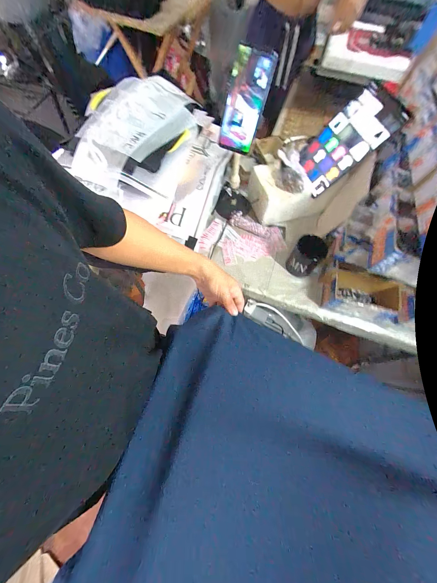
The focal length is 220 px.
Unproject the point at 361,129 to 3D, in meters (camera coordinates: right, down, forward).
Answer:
(0.370, -0.420, 0.580)

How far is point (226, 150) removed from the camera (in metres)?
0.532

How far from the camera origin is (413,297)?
56.2 cm

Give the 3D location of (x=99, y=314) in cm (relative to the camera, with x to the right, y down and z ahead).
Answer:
(-21.3, 4.2, 40.1)

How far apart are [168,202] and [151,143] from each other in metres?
0.116

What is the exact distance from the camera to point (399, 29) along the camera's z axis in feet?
3.031

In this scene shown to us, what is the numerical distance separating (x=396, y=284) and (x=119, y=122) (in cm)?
74.6

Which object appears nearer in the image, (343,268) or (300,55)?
(343,268)

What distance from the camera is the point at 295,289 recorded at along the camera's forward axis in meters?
0.634

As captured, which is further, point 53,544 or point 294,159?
point 53,544

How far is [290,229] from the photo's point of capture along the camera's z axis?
757mm

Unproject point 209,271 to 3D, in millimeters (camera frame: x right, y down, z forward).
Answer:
(-18, -40, 454)

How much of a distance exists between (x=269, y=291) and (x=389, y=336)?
33.3cm

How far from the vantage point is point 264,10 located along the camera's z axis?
1.107 m

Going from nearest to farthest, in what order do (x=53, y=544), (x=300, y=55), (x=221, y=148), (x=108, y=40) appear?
(x=221, y=148) < (x=53, y=544) < (x=300, y=55) < (x=108, y=40)

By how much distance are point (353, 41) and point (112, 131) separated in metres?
1.345

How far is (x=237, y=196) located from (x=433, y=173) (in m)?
0.507

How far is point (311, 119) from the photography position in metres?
1.135

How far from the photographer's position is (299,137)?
97.9 centimetres

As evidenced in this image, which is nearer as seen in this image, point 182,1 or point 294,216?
point 294,216

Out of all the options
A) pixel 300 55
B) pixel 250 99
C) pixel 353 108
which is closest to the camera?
pixel 250 99

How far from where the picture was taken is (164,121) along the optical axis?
0.489 meters

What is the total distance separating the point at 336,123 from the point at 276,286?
0.466 metres
